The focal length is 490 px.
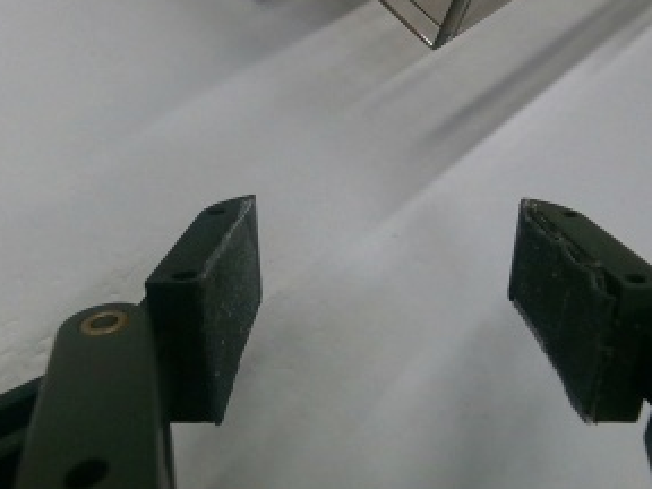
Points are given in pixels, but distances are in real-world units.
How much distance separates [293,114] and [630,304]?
0.113 meters

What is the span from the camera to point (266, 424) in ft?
0.371

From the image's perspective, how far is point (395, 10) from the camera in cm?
13.0

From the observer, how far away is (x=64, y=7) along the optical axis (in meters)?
0.171

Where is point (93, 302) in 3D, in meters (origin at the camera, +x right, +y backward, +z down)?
(-0.057, -0.125, 0.014)

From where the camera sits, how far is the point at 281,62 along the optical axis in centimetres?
16.5

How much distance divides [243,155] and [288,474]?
8.8cm

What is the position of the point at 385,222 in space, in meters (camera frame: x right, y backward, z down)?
(0.017, -0.139, -0.006)

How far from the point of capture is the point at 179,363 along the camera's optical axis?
7.7 cm

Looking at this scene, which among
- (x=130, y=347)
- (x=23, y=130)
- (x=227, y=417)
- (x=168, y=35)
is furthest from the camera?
(x=168, y=35)

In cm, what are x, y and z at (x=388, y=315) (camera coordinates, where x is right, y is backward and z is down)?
(1.6, -12.6, 1.8)

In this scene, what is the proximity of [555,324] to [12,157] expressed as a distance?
0.147 m

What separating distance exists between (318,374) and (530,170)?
0.299 ft

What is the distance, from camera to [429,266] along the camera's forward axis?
13.4 centimetres

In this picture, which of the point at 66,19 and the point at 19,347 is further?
the point at 66,19

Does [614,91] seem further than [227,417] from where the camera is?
Yes

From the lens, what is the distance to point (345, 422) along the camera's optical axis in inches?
4.49

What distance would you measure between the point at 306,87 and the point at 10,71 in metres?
0.092

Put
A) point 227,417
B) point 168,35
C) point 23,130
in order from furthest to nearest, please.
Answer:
point 168,35, point 23,130, point 227,417

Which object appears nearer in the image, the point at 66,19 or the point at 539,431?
the point at 539,431

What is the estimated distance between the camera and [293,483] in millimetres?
108

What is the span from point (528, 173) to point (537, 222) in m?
0.062

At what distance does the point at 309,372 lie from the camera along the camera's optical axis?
0.391 ft
